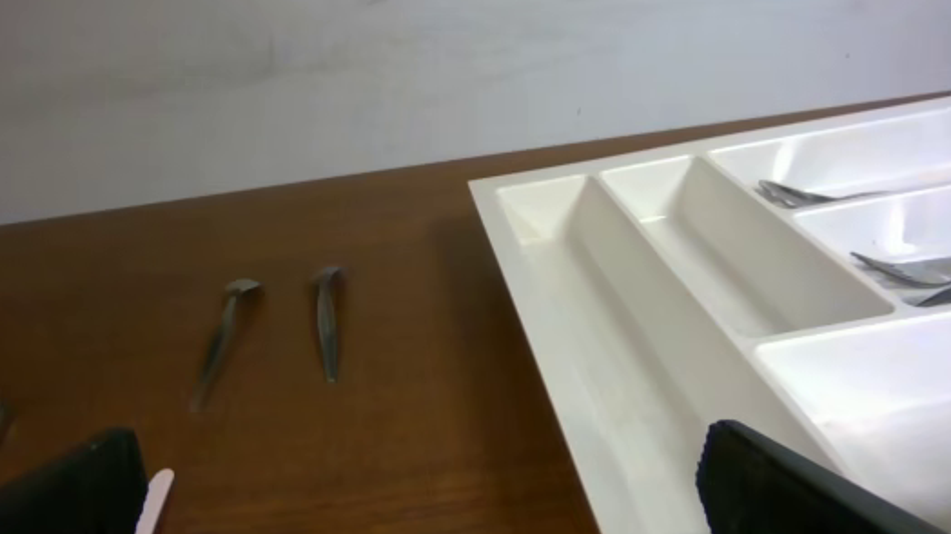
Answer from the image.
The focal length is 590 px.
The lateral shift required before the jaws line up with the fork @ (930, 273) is 30.9 cm to the right.
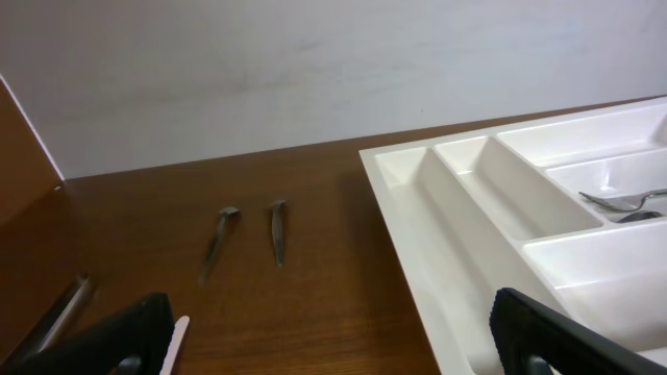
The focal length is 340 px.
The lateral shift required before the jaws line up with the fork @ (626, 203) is 31.2 cm to the right.
